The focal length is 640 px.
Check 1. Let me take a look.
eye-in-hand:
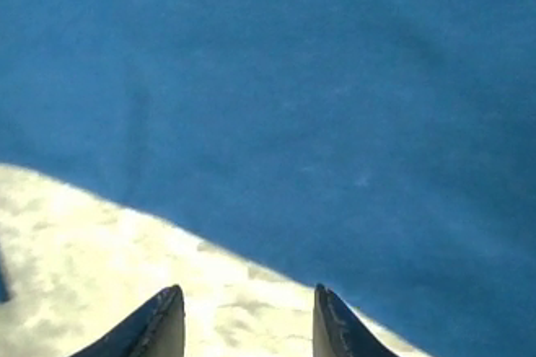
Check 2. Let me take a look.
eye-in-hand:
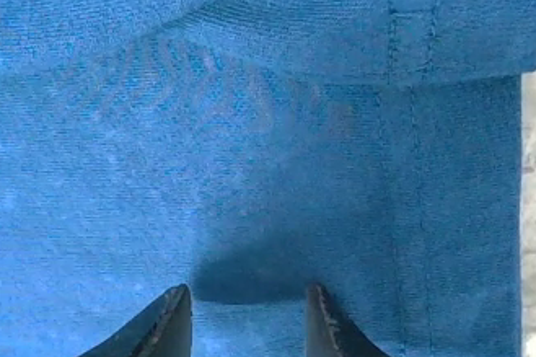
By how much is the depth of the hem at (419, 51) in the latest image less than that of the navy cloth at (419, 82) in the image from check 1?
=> 5.7 cm
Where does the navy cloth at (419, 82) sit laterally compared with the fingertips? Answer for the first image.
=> 4.4 cm right
